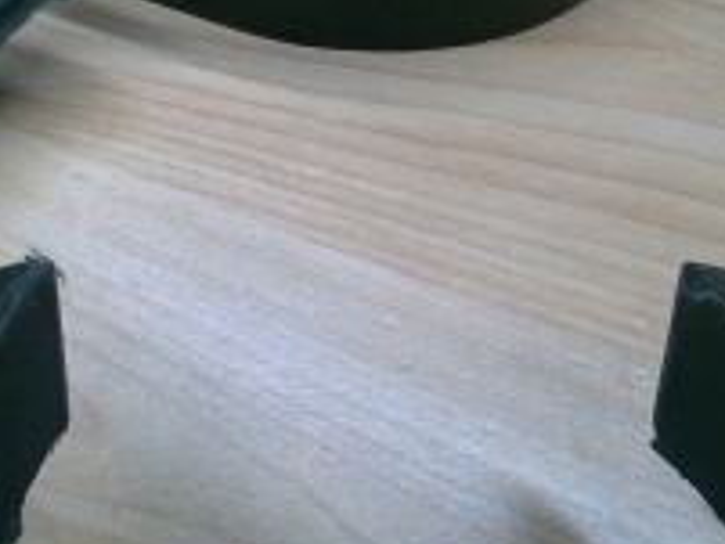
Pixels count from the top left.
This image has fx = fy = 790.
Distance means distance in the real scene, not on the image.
* **direct distance the point at (348, 120)–the point at (394, 509):** 8.1 centimetres
* **direct distance the point at (91, 145)–the point at (636, 502):** 11.5 centimetres
* **direct distance the point at (102, 318)–the point at (207, 214):** 2.8 centimetres
* **the point at (636, 502) depth:** 12.0 centimetres
